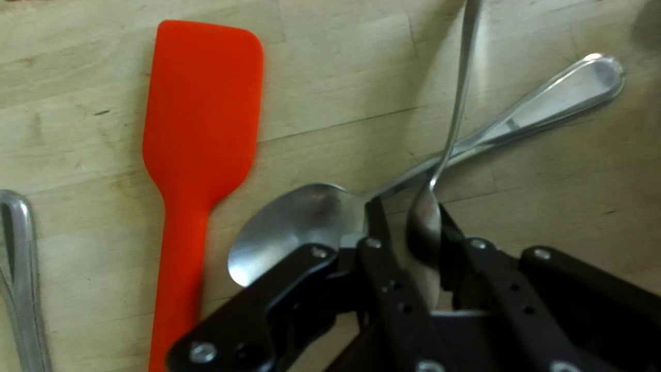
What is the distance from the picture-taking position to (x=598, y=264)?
0.169m

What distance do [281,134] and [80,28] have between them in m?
0.120

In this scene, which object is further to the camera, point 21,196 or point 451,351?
point 21,196

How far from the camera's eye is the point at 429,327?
8.0cm

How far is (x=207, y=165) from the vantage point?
17.8 cm

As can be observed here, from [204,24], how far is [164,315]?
139mm

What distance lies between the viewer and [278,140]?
18.4 cm

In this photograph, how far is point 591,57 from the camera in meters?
0.173

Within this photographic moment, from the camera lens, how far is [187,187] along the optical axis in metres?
0.178

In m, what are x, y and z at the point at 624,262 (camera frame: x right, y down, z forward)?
(0.129, 0.033, 0.168)

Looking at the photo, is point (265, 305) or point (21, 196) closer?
point (265, 305)

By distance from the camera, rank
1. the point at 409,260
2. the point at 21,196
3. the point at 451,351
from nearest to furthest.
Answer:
1. the point at 451,351
2. the point at 409,260
3. the point at 21,196

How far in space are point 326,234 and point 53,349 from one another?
5.82 inches

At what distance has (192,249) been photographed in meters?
0.177

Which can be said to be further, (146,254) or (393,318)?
(146,254)

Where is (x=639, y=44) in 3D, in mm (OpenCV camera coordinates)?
(140, -65, 173)

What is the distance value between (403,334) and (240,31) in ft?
0.525

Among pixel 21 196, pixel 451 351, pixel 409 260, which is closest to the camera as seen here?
pixel 451 351

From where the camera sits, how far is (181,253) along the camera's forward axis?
0.578 feet

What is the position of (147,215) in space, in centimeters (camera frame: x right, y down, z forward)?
(-9.2, 1.4, 18.7)

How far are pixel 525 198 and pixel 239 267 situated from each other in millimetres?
134

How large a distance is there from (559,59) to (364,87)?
0.296 feet

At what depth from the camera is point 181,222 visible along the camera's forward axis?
178 millimetres
